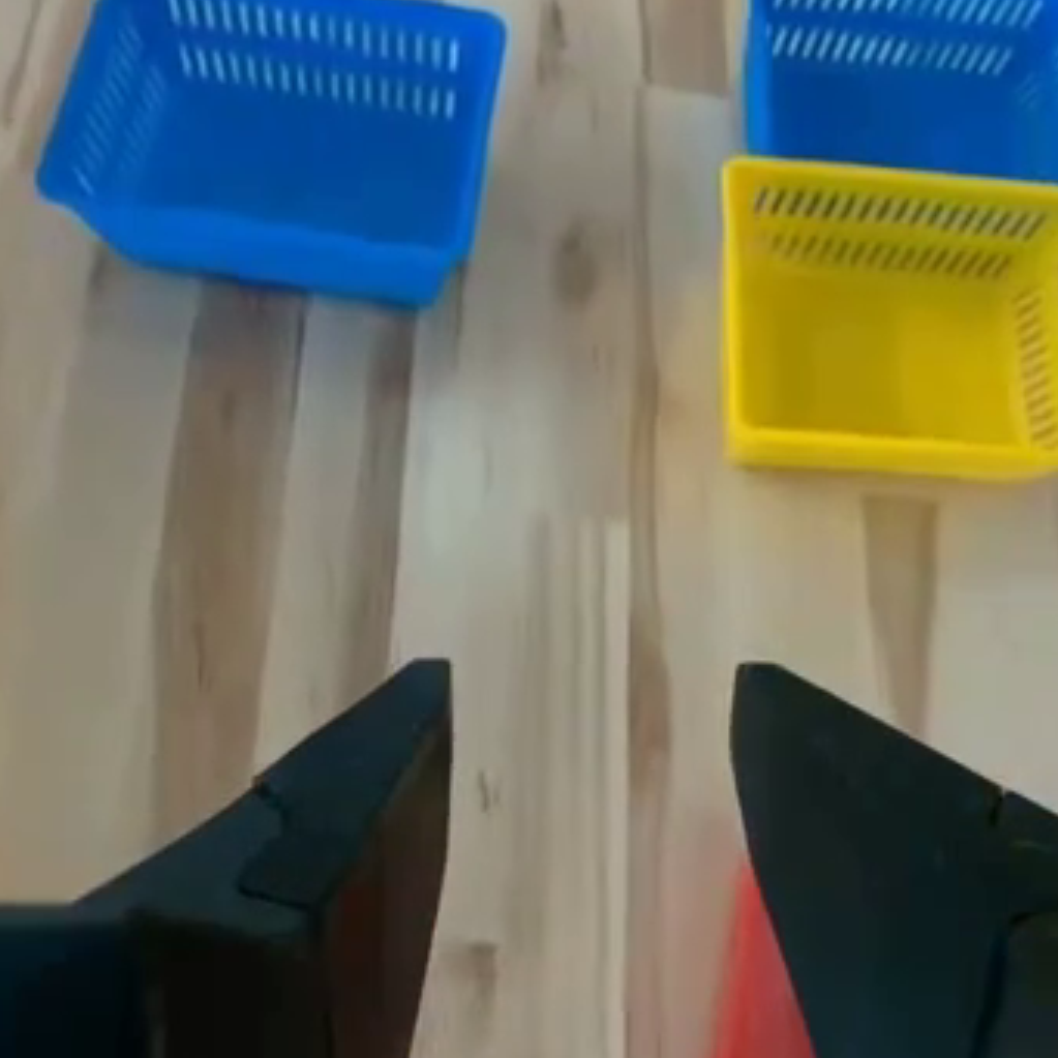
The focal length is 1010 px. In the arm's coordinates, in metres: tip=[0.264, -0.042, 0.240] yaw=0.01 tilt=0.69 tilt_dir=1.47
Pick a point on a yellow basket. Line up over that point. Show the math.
Yellow basket: pixel (929, 314)
Spot straight below the gripper: (486, 835)
Error right in the picture ≈ 0.192 m
Error up in the picture ≈ 0.218 m
Picture right, in the arm's axes = (cos(yaw), sin(yaw)) = (cos(0.01), sin(0.01)) = (1.000, 0.010)
Picture up, in the arm's axes = (-sin(yaw), cos(yaw)) = (-0.010, 1.000)
Move = error right × picture right + error up × picture up = 0.192 × (1.000, 0.010) + 0.218 × (-0.010, 1.000) = (0.190, 0.220) m
Goal = tip + move = (0.264, -0.042) + (0.190, 0.220) = (0.454, 0.178) m
Distance to move = √(0.190² + 0.220²) = 0.291 m
Lined up to begin with (within 0.02 m)? 0.291 ≥ 0.02, so no
